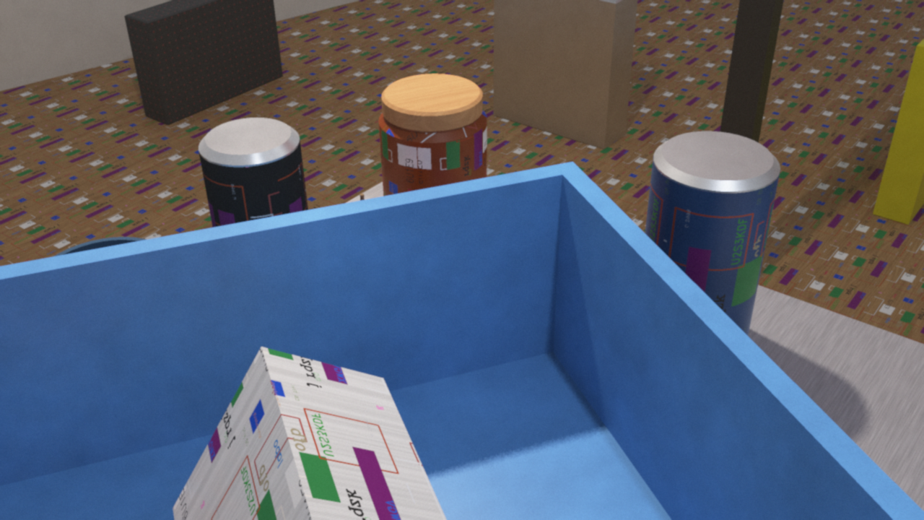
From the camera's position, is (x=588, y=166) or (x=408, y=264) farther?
(x=588, y=166)

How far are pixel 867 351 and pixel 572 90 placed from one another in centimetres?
226.1

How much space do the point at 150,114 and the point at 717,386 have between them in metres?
2.862

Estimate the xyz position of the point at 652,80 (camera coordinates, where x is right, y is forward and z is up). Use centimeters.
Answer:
(64.6, 320.7, 60.9)

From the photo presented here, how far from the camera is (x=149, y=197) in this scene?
8.426ft

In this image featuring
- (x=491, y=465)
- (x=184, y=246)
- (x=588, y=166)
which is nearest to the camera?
(x=184, y=246)

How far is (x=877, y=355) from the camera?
21.73 inches

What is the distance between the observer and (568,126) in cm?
281.5

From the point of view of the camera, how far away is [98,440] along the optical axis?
1.561 ft

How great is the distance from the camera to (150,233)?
7.908 feet

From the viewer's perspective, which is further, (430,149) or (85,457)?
(430,149)

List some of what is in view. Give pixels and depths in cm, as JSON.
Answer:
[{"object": "can", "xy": [715, 214], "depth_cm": 48.5}]

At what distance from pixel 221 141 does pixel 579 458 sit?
0.247 meters

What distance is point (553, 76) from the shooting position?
2769 mm

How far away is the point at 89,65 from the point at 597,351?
3.267m

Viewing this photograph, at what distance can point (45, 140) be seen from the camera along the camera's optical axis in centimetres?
287.3

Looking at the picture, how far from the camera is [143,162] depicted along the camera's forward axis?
107.91 inches

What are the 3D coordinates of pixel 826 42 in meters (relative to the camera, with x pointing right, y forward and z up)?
(1.343, 3.483, 0.800)
